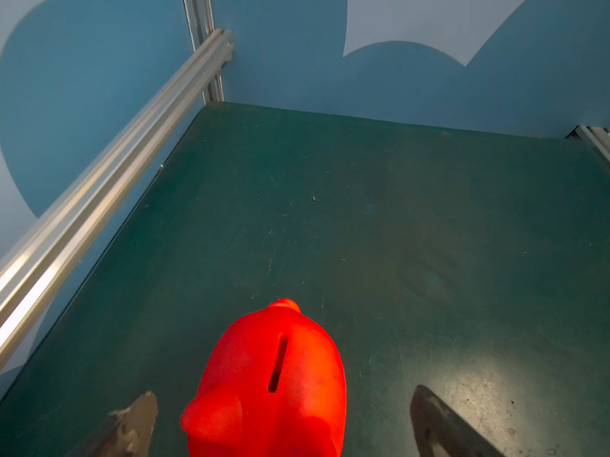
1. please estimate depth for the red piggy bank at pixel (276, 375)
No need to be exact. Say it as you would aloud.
One hundred forty millimetres
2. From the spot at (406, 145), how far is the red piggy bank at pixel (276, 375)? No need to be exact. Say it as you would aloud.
Three hundred ninety-two millimetres
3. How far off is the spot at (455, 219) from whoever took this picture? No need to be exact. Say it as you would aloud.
Three hundred forty-seven millimetres
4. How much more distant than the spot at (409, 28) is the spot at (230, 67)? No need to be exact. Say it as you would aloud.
Seventy-one millimetres
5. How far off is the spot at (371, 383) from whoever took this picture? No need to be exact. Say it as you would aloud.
Two hundred twenty-six millimetres
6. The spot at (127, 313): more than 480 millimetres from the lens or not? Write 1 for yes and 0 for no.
0
